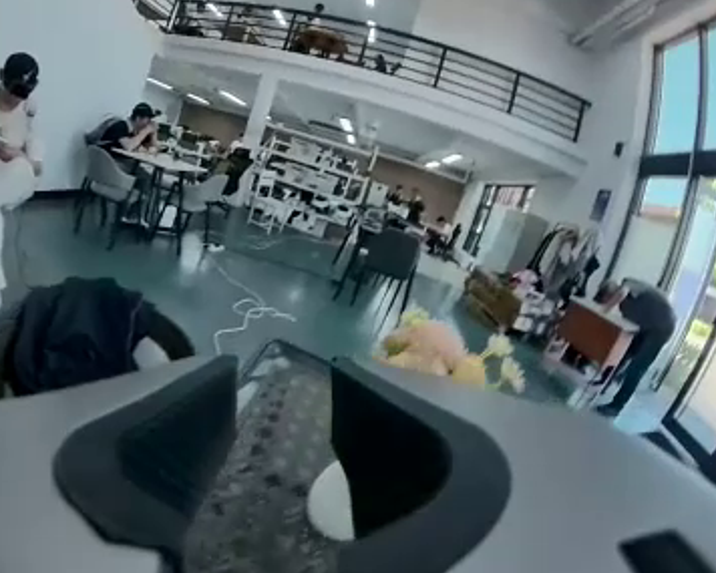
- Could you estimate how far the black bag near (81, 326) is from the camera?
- Somewhere near 0.51 metres.
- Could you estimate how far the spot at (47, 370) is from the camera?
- Somewhere near 0.42 metres.
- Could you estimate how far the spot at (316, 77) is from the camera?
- Somewhere near 4.01 metres.
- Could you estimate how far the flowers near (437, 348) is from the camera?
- Somewhere near 0.32 metres.
